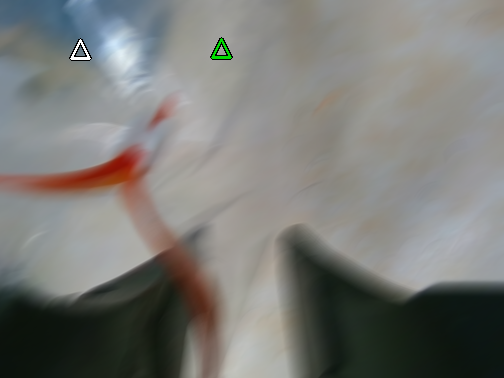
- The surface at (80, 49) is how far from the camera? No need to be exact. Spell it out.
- Twenty-nine centimetres
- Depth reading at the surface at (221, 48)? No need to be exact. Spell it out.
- Twenty-six centimetres
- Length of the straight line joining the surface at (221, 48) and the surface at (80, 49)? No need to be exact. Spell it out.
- Fourteen centimetres
